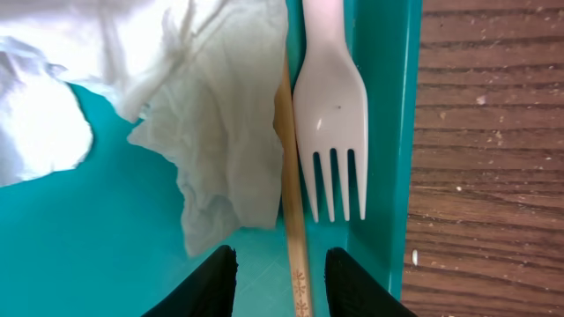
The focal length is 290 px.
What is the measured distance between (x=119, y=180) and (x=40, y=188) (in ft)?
0.10

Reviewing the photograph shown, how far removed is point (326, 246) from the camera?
0.370ft

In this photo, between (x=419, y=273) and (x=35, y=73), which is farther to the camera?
(x=419, y=273)

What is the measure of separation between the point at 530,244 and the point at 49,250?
0.20 meters

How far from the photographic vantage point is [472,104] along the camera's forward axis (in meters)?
0.11

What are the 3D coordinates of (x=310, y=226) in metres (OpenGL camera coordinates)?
(0.012, -0.027, -0.111)

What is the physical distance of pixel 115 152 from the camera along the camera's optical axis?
106mm

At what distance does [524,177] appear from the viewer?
11.3 centimetres

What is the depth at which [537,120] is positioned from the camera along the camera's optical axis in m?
0.11

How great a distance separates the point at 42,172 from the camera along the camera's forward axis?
10.0 cm

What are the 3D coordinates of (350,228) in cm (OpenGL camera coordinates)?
(2.7, -2.7, -11.0)

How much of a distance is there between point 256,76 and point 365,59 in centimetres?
3.8

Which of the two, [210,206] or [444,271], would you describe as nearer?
[210,206]

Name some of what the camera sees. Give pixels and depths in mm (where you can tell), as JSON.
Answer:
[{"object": "teal tray", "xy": [107, 246], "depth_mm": 113}, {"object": "crumpled white tissue", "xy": [195, 115]}, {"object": "thin wooden stick", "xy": [293, 211], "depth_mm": 103}, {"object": "white plastic fork", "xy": [330, 132], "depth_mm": 94}]

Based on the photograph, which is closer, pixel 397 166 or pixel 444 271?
pixel 397 166

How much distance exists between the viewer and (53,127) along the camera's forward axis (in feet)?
0.32

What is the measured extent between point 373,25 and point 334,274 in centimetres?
7.8

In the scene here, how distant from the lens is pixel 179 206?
11.0 centimetres
